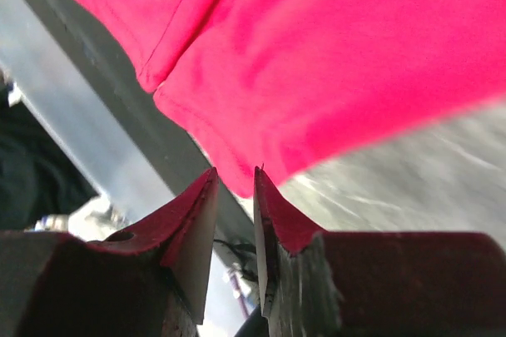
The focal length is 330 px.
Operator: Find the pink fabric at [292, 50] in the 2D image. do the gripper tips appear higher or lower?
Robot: Lower.
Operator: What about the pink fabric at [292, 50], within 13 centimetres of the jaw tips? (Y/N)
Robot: Y.
